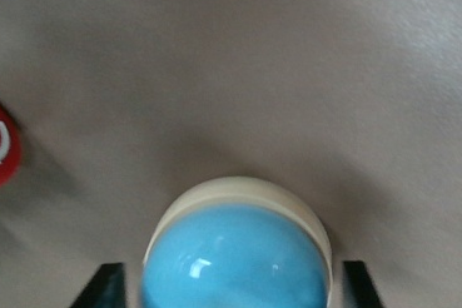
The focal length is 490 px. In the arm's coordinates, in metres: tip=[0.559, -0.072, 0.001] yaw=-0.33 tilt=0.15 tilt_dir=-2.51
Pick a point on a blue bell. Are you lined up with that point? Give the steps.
Blue bell: pixel (237, 296)
Going straight down, the gripper lands at: (232, 279)
Gap right in the image ≈ 0.006 m
Gap up in the image ≈ 0.015 m, ignoring height (the point only appears below the landing spot because of the viewpoint)
Image right, in the arm's axes = (cos(yaw), sin(yaw)) = (cos(-0.33), sin(-0.33)) = (0.946, -0.324)
Image up, in the arm's axes = (-sin(yaw), cos(yaw)) = (0.324, 0.946)
Move = gap right * image right + gap up * image up = 0.006 * (0.946, -0.324) + 0.015 * (0.324, 0.946) = (0.011, 0.012) m
Goal = tip + move = (0.559, -0.072) + (0.011, 0.012) = (0.570, -0.060) m
Distance to move = sqrt(0.011^2 + 0.012^2) = 0.016 m
Lined up (within 0.02 m)? 0.016 < 0.02, so yes
